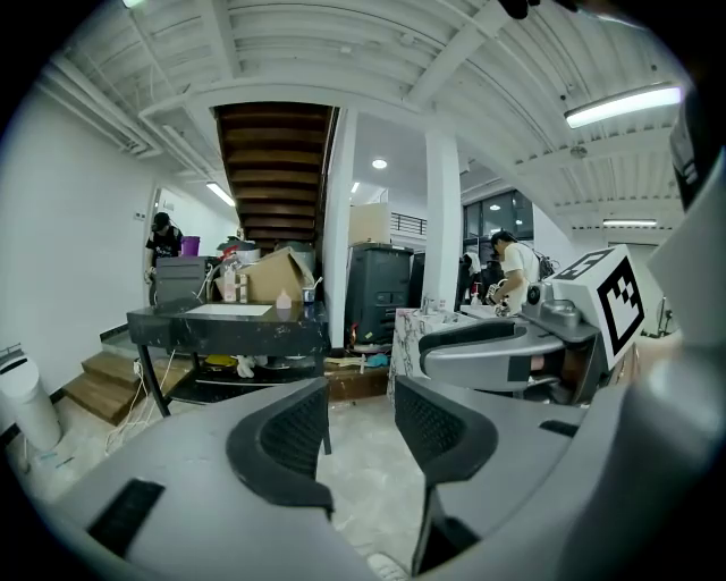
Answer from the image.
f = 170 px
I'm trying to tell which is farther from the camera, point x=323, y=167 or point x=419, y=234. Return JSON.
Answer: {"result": "point x=419, y=234"}
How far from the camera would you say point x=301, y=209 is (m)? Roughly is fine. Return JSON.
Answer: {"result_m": 2.5}
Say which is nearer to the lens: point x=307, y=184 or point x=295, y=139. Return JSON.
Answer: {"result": "point x=295, y=139"}
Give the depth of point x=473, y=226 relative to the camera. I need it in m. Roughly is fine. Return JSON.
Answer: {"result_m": 6.3}
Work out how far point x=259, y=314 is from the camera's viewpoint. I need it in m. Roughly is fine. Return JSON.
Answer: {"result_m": 0.7}
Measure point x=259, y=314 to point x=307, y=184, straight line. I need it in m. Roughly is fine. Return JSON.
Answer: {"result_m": 2.2}
